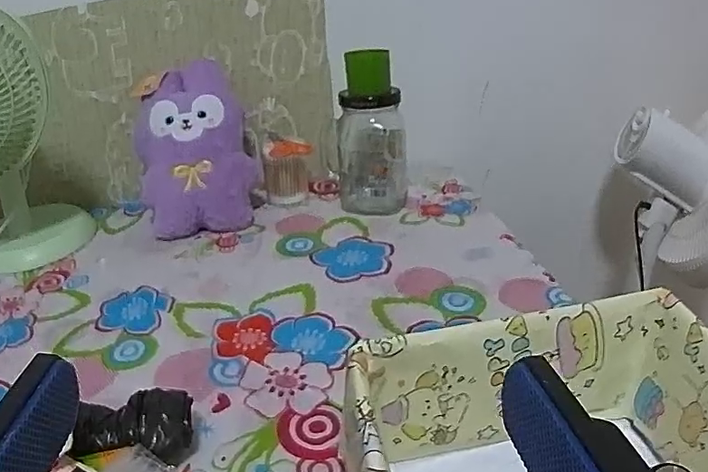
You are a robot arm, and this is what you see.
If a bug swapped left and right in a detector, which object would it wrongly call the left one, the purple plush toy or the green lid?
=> the green lid
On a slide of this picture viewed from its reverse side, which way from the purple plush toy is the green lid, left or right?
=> left
